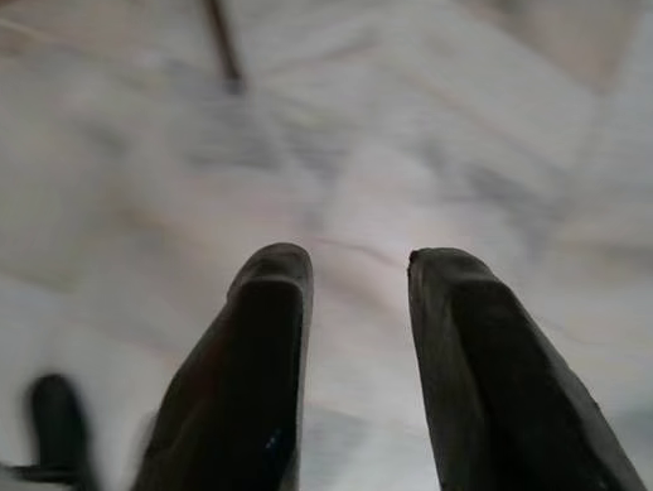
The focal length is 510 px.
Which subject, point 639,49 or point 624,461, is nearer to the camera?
point 624,461

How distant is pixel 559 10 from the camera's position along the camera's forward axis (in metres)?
0.708

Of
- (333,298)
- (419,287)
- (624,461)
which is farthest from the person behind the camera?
(333,298)

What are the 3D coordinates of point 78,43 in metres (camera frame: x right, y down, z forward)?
(-0.337, -0.274, 0.681)

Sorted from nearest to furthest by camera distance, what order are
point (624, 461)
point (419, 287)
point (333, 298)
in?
point (624, 461), point (419, 287), point (333, 298)

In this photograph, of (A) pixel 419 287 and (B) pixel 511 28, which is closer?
(A) pixel 419 287

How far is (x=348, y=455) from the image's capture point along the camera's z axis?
0.629 metres

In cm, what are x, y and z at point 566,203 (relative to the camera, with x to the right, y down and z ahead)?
(32.0, -5.6, 67.9)

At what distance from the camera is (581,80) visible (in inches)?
27.74

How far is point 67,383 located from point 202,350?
0.638 meters

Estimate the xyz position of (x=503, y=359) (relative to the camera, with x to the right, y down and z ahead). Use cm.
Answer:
(2.1, 1.4, 6.2)

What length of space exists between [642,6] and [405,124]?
1.312 ft

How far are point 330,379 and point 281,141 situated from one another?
11.87 inches

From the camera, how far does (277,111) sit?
0.648 metres

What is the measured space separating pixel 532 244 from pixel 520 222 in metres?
0.033

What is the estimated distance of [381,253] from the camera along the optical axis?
64.0cm

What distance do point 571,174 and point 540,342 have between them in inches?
27.55

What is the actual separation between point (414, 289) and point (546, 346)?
0.037 metres

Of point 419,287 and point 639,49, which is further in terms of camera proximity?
point 639,49

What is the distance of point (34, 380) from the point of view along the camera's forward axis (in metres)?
0.620

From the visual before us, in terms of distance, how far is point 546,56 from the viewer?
0.701 meters

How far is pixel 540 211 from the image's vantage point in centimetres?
66.8

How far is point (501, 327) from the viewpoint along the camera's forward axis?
66mm
